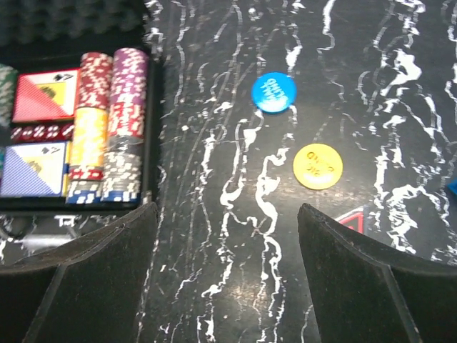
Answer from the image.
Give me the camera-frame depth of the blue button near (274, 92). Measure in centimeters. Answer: 32.3 centimeters
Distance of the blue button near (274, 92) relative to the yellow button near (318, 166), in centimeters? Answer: 9.9 centimeters
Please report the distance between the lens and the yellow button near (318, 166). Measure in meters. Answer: 0.301 meters
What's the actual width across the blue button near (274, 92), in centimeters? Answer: 5.2 centimeters
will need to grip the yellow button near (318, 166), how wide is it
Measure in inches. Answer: 2.1 inches
